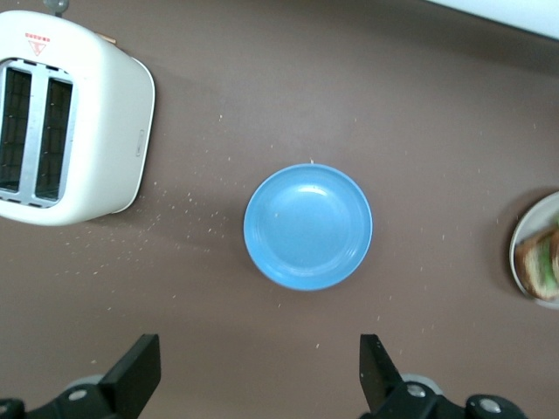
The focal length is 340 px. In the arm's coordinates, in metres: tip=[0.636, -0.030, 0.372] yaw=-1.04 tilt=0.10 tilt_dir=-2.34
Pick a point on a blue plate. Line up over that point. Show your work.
Blue plate: pixel (307, 217)
Spot straight below the gripper: (269, 209)
Error right in the picture ≈ 0.061 m
Error up in the picture ≈ -0.015 m
Picture right, in the arm's axes = (cos(yaw), sin(yaw)) = (cos(-1.04), sin(-1.04)) = (0.506, -0.862)
Picture up, in the arm's axes = (-sin(yaw), cos(yaw)) = (0.862, 0.506)
Move = error right · picture right + error up · picture up = 0.061 · (0.506, -0.862) + (-0.015) · (0.862, 0.506) = (0.018, -0.060) m
New position = tip + move = (0.636, -0.030) + (0.018, -0.060) = (0.654, -0.090) m
Distance to move = √(0.018² + (-0.060)²) = 0.063 m
Already lined up (within 0.02 m)? 0.063 ≥ 0.02, so no
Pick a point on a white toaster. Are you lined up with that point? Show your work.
White toaster: pixel (79, 98)
Spot straight below the gripper: (269, 209)
Error right in the picture ≈ -0.192 m
Error up in the picture ≈ 0.150 m
Picture right, in the arm's axes = (cos(yaw), sin(yaw)) = (cos(-1.04), sin(-1.04)) = (0.506, -0.862)
Picture up, in the arm's axes = (-sin(yaw), cos(yaw)) = (0.862, 0.506)
Move = error right · picture right + error up · picture up = -0.192 · (0.506, -0.862) + 0.150 · (0.862, 0.506) = (0.032, 0.241) m
New position = tip + move = (0.636, -0.030) + (0.032, 0.241) = (0.668, 0.211) m
Distance to move = √(0.032² + 0.241²) = 0.243 m
Lined up (within 0.02 m)? 0.243 ≥ 0.02, so no
